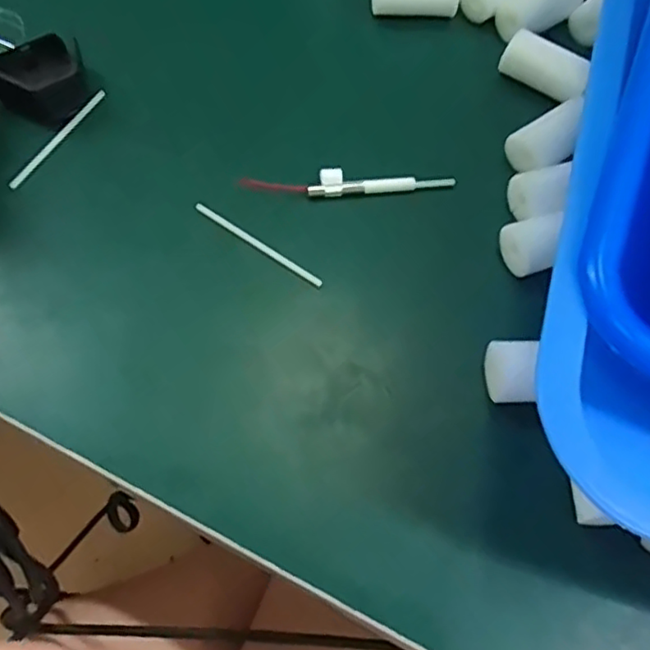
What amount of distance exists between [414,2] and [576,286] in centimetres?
19.4

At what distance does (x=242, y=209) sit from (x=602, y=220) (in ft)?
0.457

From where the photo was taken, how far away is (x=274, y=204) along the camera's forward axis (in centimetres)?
26.4

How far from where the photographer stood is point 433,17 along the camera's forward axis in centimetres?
31.6

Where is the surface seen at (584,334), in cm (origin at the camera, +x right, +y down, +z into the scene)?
(7.2, 0.3, 17.9)

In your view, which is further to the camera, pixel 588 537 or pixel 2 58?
pixel 2 58

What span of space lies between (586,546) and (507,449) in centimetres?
3.8

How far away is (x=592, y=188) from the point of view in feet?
0.647

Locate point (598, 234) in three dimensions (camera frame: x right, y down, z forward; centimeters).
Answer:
(8.1, -2.7, 18.9)

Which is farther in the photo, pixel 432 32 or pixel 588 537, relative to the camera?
pixel 432 32

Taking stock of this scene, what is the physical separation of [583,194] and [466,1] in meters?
0.165

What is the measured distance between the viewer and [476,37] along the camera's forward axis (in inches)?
12.52

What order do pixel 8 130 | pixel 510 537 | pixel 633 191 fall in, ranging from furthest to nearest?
pixel 8 130 → pixel 510 537 → pixel 633 191

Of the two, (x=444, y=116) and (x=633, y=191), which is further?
(x=444, y=116)

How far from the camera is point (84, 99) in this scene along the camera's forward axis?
0.275m

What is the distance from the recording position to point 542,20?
1.017 ft

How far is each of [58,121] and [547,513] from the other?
0.799 ft

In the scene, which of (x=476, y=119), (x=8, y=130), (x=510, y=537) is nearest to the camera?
(x=510, y=537)

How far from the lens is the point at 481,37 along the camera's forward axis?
0.319 meters

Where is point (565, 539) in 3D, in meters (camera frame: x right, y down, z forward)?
(0.077, 0.069, 0.206)

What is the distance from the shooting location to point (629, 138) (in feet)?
0.665

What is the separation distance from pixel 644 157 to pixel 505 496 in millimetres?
117

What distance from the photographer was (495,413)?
22.3cm
